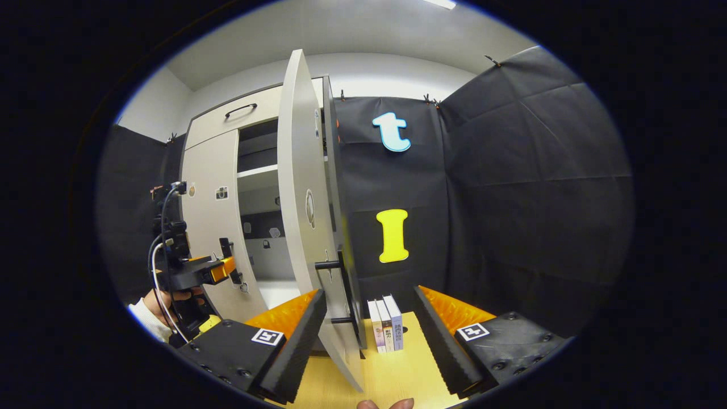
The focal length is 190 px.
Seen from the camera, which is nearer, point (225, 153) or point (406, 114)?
point (225, 153)

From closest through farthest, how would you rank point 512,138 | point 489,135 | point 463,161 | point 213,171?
point 213,171 → point 512,138 → point 489,135 → point 463,161

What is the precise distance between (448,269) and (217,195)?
3.710 ft

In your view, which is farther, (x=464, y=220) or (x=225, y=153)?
(x=464, y=220)

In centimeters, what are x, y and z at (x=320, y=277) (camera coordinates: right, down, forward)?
(-5.2, 9.2, 19.6)

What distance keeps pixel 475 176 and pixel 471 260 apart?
1.573ft

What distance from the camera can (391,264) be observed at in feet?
2.941

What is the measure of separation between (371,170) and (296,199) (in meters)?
0.768

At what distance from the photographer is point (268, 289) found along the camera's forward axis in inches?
21.58

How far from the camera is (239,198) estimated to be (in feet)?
2.144

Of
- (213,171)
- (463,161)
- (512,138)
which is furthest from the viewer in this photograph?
(463,161)

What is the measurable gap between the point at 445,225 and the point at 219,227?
998 mm

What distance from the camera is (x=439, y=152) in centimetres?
95.7

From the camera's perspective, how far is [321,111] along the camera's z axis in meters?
0.382

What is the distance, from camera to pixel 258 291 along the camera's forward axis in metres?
0.338

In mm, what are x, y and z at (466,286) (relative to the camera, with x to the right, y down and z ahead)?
(560, 481, 806)

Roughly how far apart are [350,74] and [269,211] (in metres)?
1.144

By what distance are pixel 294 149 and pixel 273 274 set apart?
0.725m

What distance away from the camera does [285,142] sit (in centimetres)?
15.2

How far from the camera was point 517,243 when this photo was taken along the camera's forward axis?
51.5cm

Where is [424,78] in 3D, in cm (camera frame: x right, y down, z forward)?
(45.5, -112.7, 99.3)

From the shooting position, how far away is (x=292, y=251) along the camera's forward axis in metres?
0.154
